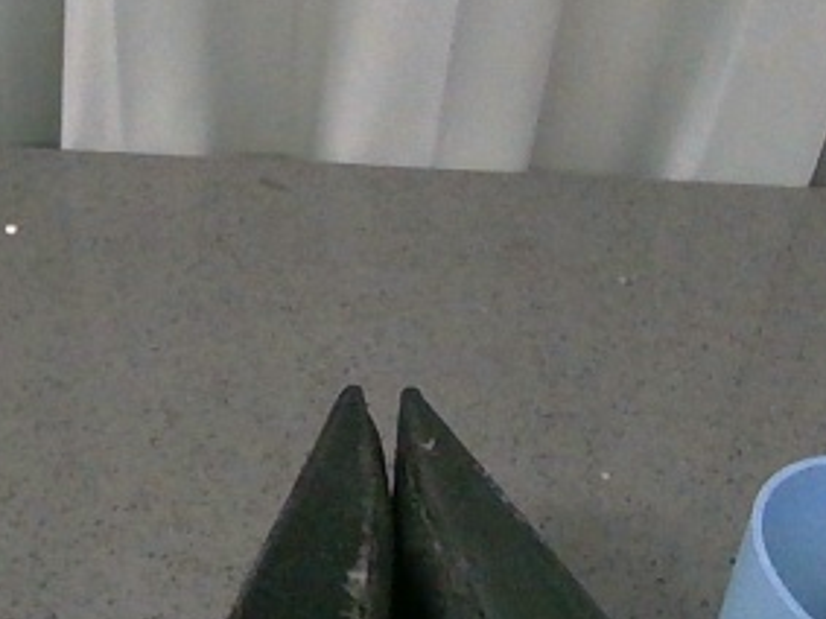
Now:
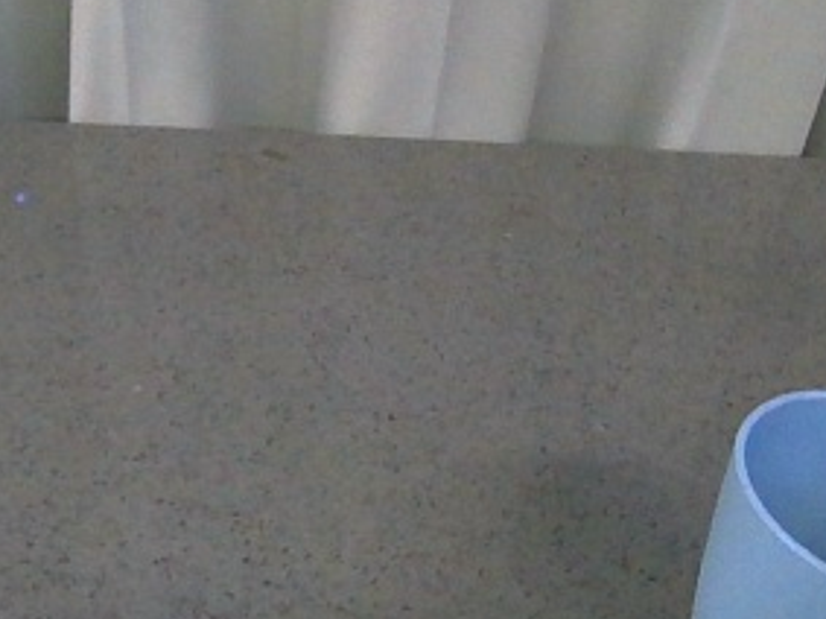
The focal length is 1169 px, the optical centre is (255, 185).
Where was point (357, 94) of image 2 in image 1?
[356, 121]
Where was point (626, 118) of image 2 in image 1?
[630, 146]
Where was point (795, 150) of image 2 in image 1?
[803, 180]
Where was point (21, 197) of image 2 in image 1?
[11, 226]
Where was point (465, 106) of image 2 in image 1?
[467, 133]
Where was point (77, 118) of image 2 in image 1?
[69, 144]
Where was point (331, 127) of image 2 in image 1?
[329, 154]
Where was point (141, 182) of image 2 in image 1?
[134, 211]
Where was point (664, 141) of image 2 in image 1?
[670, 171]
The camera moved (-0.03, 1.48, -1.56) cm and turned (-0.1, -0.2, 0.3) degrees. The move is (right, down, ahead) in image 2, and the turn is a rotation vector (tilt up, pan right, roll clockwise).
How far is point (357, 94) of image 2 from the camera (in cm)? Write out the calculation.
Same point in image 1: (356, 121)
Lens distortion: small
Without the rotation = (356, 121) rotated by (0.1, 0.2, -0.3) degrees = (360, 118)
Disparity in y = 118 - 94 = 24 px
Pixels from centre = 118 - 185 = -67 px
Depth = (focal length * move down - pixels from centre * move ahead) / disparity = (1169 * 1.48 - (-67) * (-1.56)) / 24 = (1730.12 - 104.52) / 24 = 1625.6 / 24 = 67.7 cm
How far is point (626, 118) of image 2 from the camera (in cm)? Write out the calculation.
Same point in image 1: (630, 146)
Lens distortion: small
Without the rotation = (630, 146) rotated by (0.1, 0.2, -0.3) degrees = (634, 142)
Disparity in y = 142 - 118 = 24 px
Pixels from centre = 142 - 185 = -43 px
Depth = (focal length * move down - pixels from centre * move ahead) / disparity = (1169 * 1.48 - (-43) * (-1.56)) / 24 = (1730.12 - 67.08) / 24 = 1663.04 / 24 = 69.3 cm
